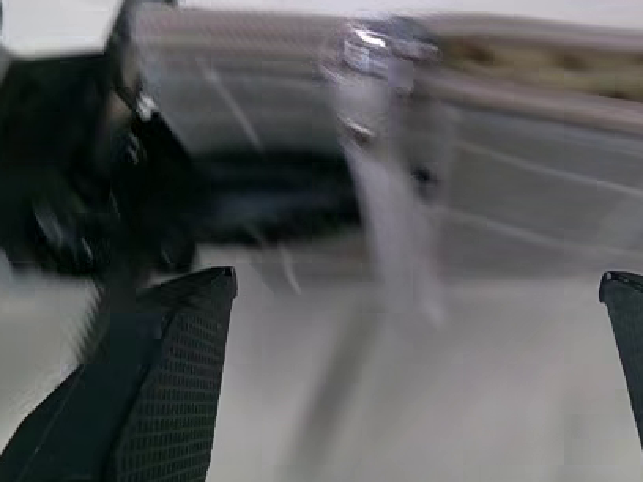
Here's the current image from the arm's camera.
Question: How far is the point at [270, 44] from me, looking through this camera?
Answer: approximately 107 millimeters

Question: Is the point at [226, 244] less than 70 millimeters away from where the picture was taken? Reply YES or NO.
Answer: NO

Question: Using depth, how far is the point at [227, 68] from the point at [226, 244]?
Answer: approximately 52 millimeters

Question: Quick one: how much further out is the point at [227, 68] than the point at [101, 383]?
Answer: approximately 45 millimeters

Question: Please determine how far apart the point at [270, 44] and the point at [164, 295] are.
Answer: approximately 48 millimeters

